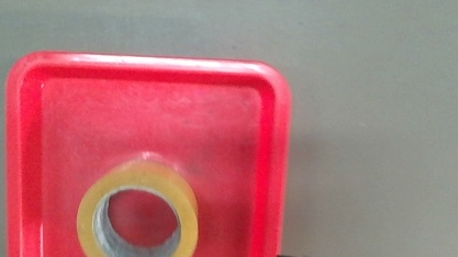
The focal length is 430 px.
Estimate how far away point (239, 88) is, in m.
0.420
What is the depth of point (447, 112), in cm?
42.2
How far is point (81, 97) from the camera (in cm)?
42.1
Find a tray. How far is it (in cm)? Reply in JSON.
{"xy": [268, 197], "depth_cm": 41.0}
